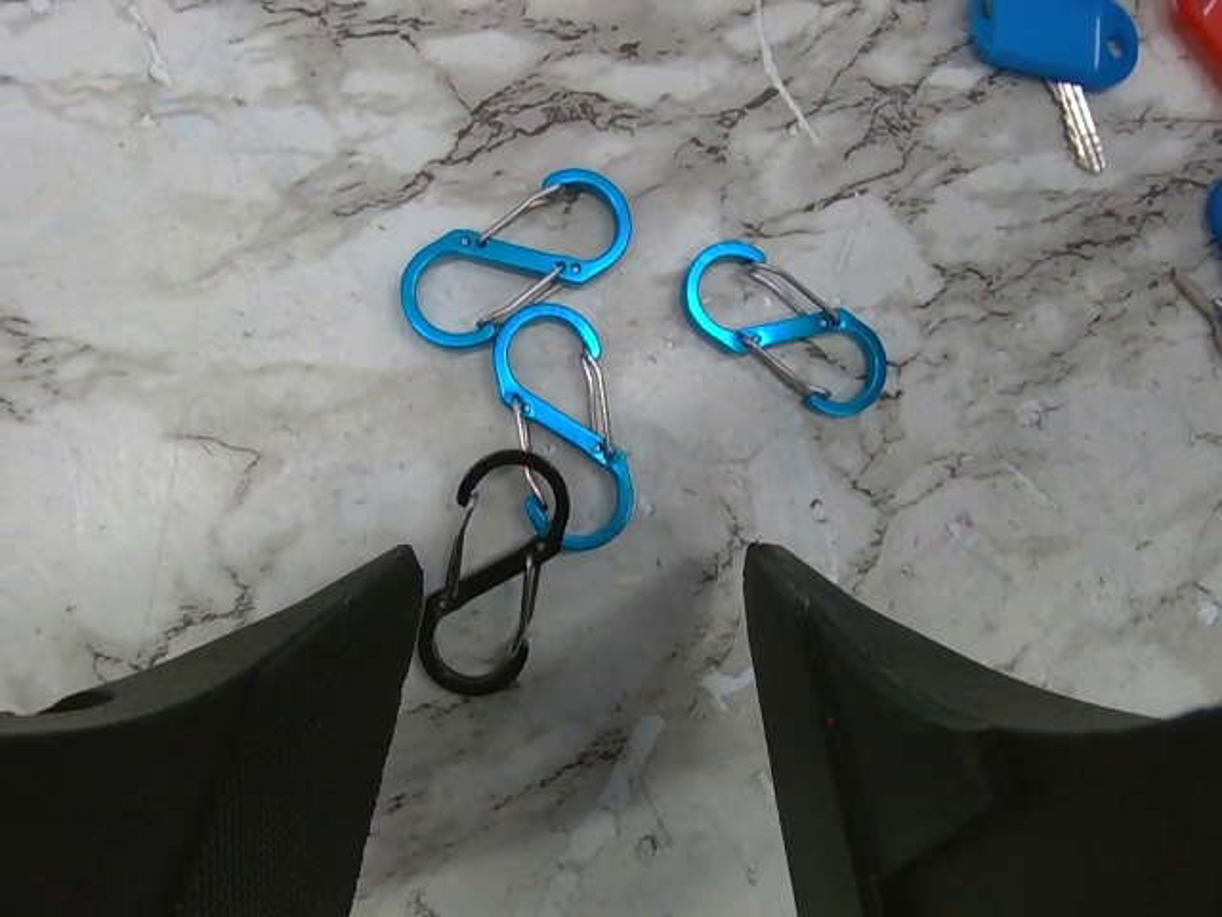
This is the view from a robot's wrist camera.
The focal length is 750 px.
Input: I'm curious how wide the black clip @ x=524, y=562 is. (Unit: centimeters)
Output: 1.9 cm
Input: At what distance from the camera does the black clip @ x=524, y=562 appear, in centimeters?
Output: 15.5 cm
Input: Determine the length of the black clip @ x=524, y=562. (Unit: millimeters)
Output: 51 mm
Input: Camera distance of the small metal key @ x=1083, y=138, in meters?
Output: 0.184 m
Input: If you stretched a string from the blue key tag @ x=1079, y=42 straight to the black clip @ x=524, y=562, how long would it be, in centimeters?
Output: 18.1 cm
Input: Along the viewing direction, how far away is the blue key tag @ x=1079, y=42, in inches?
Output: 7.1 in
